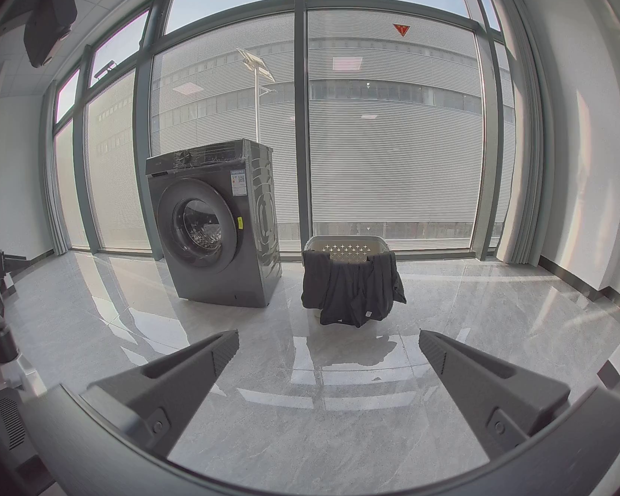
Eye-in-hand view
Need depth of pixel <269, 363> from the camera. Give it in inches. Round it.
28

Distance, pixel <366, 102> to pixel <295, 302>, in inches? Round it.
55

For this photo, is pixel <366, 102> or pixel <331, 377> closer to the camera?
pixel <331, 377>

